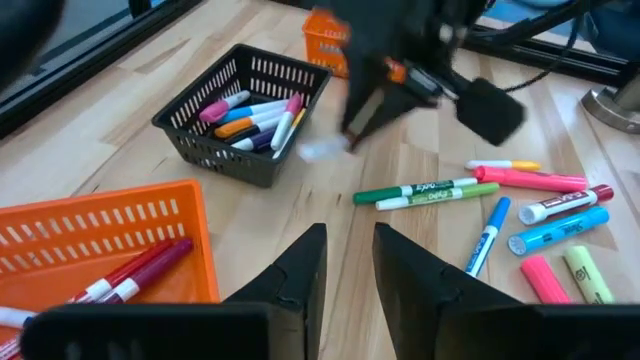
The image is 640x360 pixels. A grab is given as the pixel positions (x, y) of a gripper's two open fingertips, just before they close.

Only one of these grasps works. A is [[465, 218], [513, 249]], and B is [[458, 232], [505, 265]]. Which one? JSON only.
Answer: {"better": "B", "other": "blocked"}

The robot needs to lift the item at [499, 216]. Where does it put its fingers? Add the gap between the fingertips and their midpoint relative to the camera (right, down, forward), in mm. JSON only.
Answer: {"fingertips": [[471, 232], [498, 249]], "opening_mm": 26, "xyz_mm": [146, 52, 289]}

